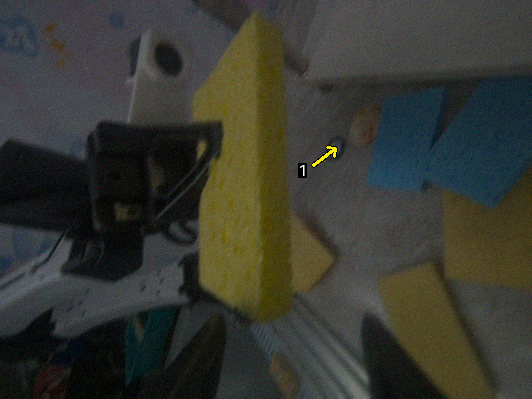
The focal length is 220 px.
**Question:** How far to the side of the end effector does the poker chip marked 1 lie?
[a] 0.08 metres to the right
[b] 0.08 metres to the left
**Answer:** a

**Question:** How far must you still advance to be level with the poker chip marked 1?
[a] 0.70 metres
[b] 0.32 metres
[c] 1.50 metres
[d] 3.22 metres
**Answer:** b

